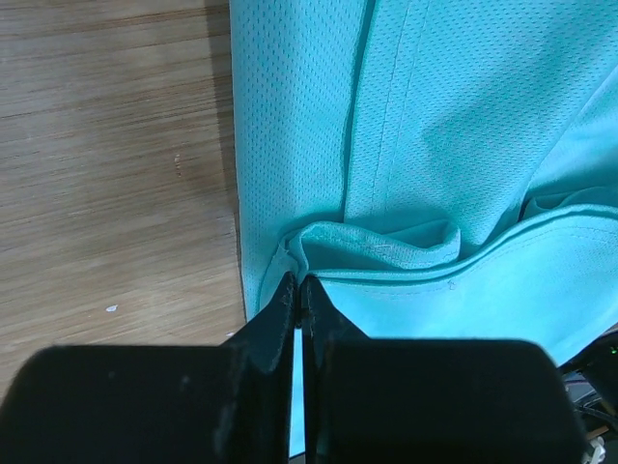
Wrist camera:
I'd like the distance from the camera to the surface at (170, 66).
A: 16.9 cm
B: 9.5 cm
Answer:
B
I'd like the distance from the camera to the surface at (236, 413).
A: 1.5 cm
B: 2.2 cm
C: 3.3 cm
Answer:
C
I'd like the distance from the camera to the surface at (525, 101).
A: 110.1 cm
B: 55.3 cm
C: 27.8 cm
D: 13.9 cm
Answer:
D
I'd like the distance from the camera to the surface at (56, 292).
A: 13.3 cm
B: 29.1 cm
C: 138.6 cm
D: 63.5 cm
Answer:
A
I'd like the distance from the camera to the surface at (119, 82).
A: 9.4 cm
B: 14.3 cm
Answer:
A
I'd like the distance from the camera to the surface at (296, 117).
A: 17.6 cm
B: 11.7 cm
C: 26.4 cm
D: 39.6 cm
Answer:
B
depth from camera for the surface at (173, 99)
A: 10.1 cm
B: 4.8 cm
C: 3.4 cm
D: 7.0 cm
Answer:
A
